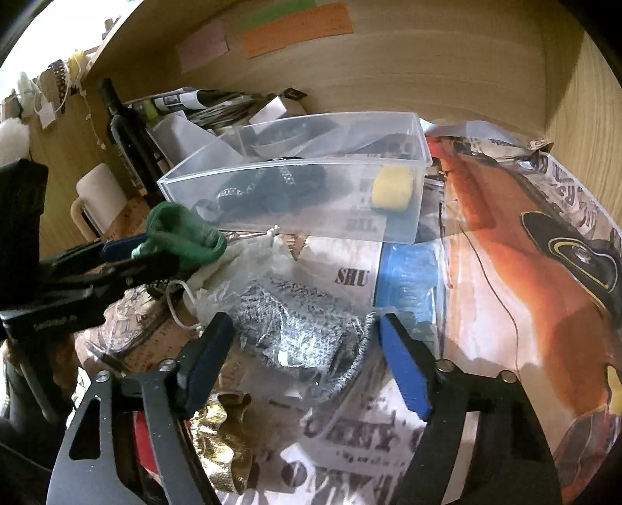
The camera is separated from the white cloth @ (253, 253) by 7 in.
In the real scene, the white cloth @ (253, 253) and the gold foil scrap @ (224, 439) are separated by 5 in, point to point.
Of the gold foil scrap @ (224, 439) and the spot at (279, 100), the one nearer the lens is the gold foil scrap @ (224, 439).
In terms of distance to the camera, between the spot at (181, 219) and the bin @ (296, 194) the larger belongs to the bin @ (296, 194).
In this image, the depth of the yellow sponge @ (393, 188) is roughly 6 in.
From where the picture was taken, the spot at (391, 68) is about 10 in away.
